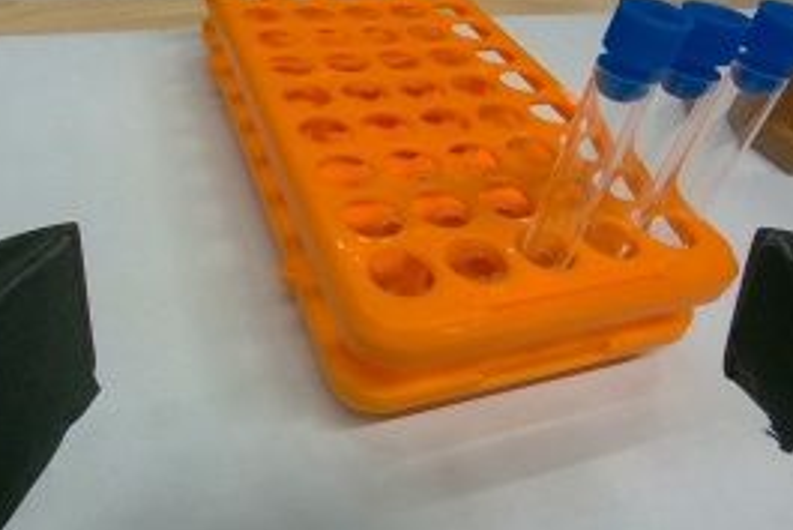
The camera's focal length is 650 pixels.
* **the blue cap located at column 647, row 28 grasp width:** 1.5 cm
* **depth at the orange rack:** 23.5 cm
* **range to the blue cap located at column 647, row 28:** 13.6 cm
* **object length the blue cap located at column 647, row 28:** 2.2 cm
